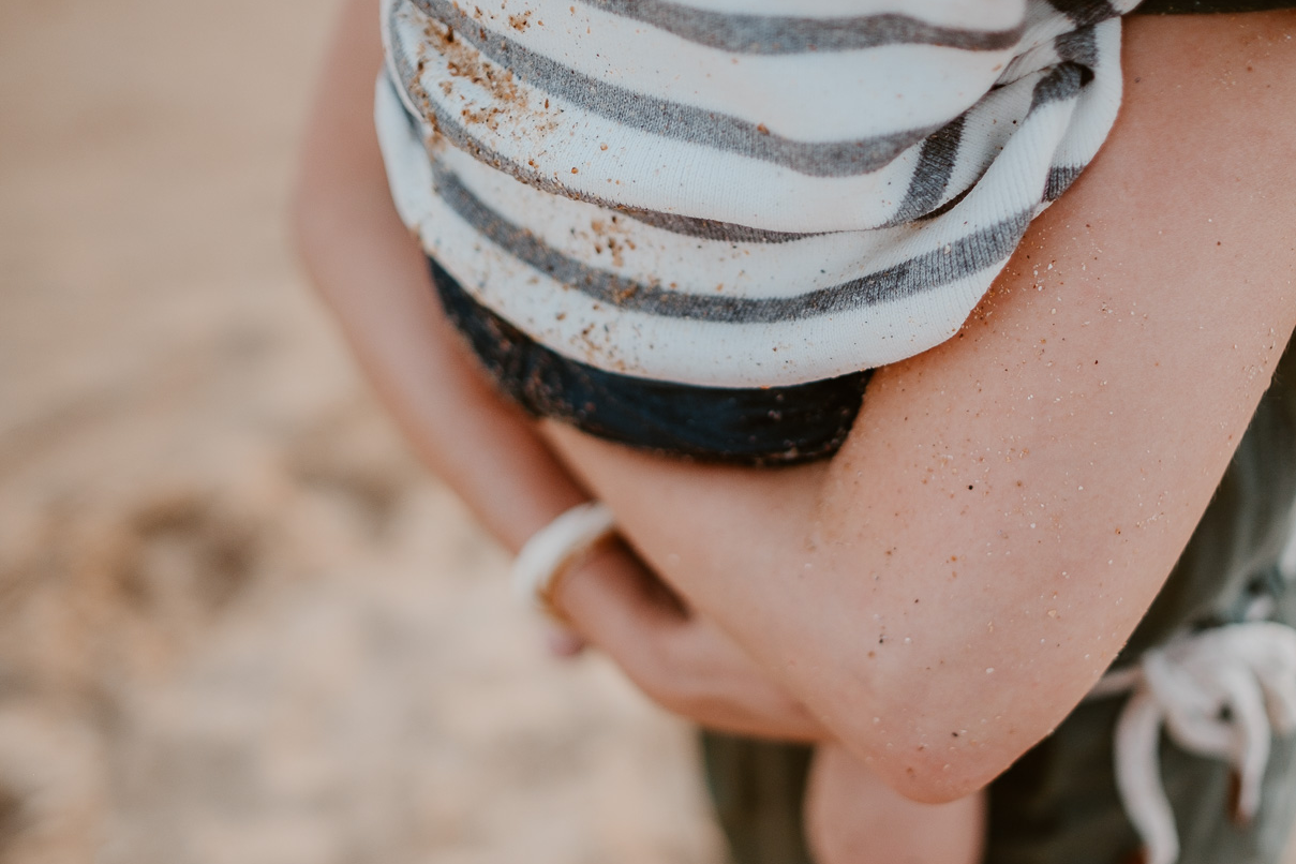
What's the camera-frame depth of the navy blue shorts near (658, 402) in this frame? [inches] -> 15.5
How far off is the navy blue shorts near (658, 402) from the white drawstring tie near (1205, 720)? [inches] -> 11.6
